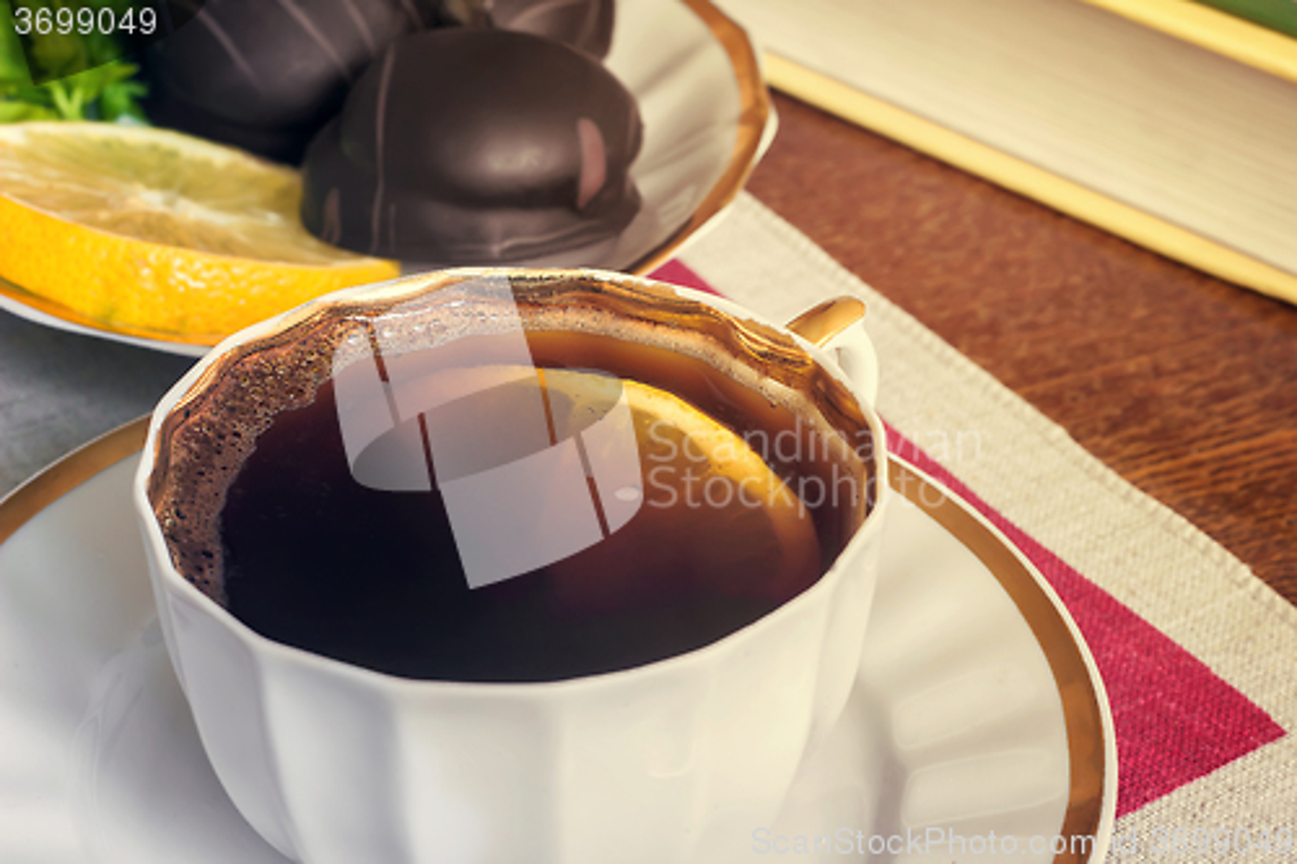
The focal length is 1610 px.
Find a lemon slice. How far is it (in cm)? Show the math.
Position in the image: (688, 507)
Edge pixels: (546, 385), (800, 590)
Apparent span = √((800 − 546)² + (590 − 385)²) = 326 px
Real span ≈ 3.2 cm
Distance from the camera = focal length × real span / apparent span = 1610 × 3.2 / 326 = 15.8 cm
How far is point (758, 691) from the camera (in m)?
0.135
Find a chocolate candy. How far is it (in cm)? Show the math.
Position in the image: (475, 151)
Edge pixels: (304, 175), (639, 133)
Apparent span = √((639 − 304)² + (175 − 133)²) = 338 px
Real span ≈ 4.9 cm
Distance from the camera = focal length × real span / apparent span = 1610 × 4.9 / 338 = 23.3 cm
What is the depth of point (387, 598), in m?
0.147
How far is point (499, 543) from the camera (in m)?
0.153
